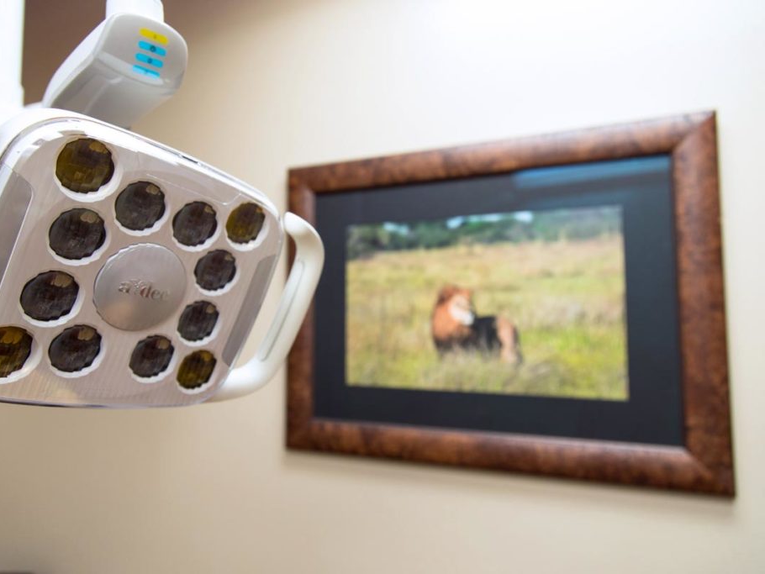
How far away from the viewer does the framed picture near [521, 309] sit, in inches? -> 50.4 in
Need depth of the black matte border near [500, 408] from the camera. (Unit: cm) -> 128.6 cm
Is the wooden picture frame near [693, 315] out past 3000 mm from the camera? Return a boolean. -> False
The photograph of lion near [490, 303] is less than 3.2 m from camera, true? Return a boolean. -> True
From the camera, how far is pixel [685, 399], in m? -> 1.173 m
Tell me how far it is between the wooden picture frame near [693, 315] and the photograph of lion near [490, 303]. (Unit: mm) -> 306 mm
